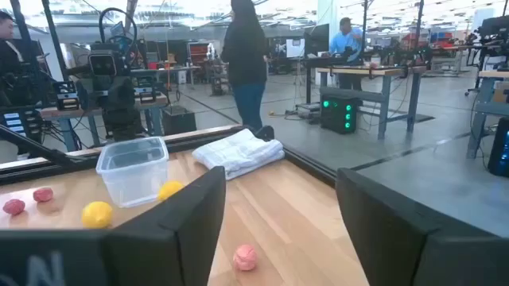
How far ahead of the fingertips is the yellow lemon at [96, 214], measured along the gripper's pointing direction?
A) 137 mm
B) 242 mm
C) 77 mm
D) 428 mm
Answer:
B)
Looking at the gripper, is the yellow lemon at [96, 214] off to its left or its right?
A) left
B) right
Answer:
A)
